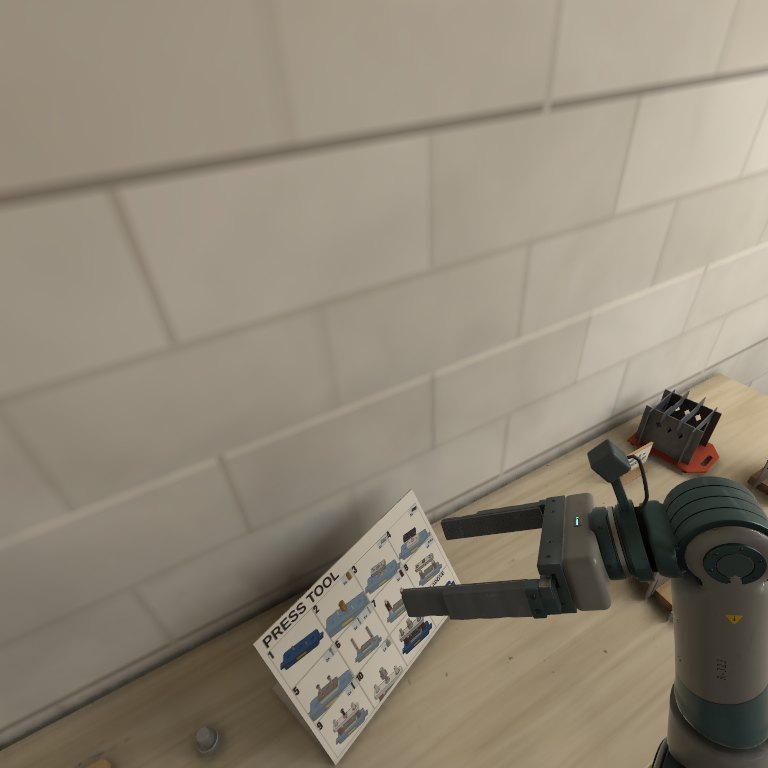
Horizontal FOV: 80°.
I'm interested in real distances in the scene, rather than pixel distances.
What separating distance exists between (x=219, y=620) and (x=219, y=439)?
1.671ft

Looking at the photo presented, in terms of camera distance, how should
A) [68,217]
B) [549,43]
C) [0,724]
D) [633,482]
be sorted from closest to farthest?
[68,217] < [549,43] < [0,724] < [633,482]

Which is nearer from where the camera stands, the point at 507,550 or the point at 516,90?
the point at 516,90

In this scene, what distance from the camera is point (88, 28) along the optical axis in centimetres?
45.8

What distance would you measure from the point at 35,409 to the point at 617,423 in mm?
1516

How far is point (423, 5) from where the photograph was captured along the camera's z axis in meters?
0.593

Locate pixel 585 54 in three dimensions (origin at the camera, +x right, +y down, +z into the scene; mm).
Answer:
(328, -536, 744)

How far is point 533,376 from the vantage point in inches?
44.60

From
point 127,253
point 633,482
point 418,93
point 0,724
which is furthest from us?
point 633,482

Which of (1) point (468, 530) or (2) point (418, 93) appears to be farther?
(2) point (418, 93)

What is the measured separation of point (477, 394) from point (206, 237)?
2.221 feet

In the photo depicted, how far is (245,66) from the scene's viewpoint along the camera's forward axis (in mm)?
536

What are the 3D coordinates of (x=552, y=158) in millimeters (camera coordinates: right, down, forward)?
(302, -404, 819)

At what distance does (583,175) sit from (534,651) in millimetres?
971

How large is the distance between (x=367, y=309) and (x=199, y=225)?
299 millimetres

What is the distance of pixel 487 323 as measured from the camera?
37.65 inches

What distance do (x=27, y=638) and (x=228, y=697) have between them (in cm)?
38.8

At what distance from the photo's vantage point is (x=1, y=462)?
630mm

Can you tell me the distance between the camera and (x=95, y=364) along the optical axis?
624mm

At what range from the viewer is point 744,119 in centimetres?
102.1

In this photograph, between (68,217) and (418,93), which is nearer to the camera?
(68,217)

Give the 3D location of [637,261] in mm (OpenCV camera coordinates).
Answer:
(609, -294, 1098)

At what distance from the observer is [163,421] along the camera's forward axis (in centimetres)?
71.5
